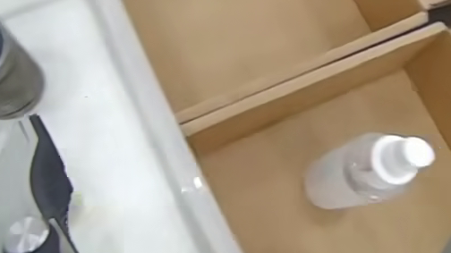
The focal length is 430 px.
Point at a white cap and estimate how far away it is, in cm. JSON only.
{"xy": [397, 159], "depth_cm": 21.0}
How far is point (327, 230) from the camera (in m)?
0.316
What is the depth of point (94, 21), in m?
0.336
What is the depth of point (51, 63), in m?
0.322
